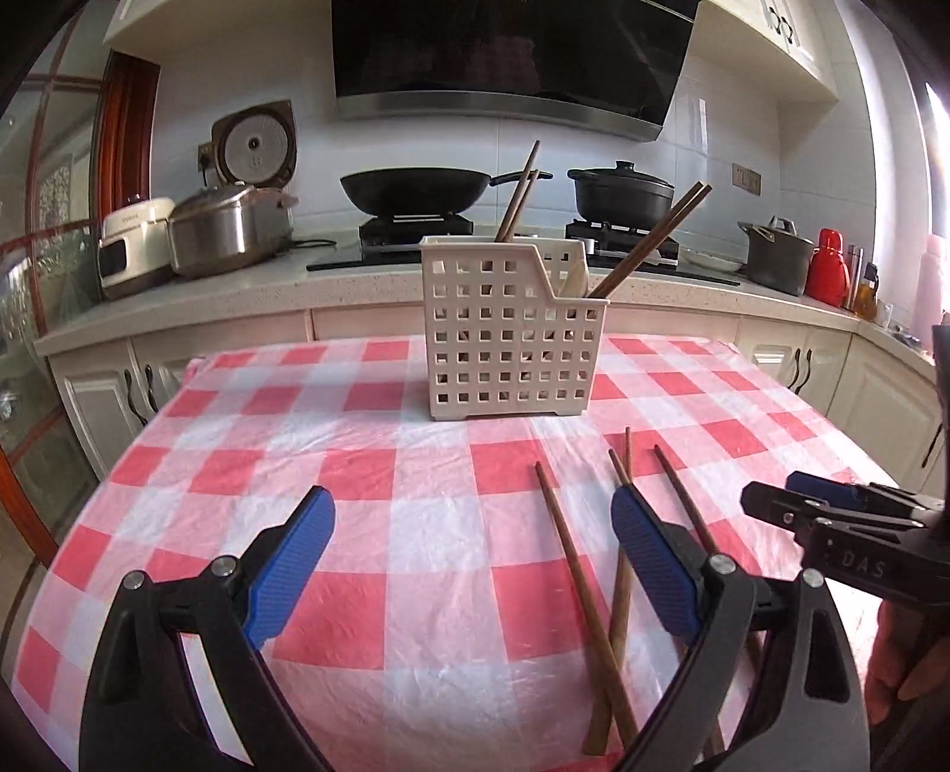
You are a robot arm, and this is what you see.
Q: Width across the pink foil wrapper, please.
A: no pink foil wrapper in this image
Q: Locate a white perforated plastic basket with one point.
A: (505, 332)
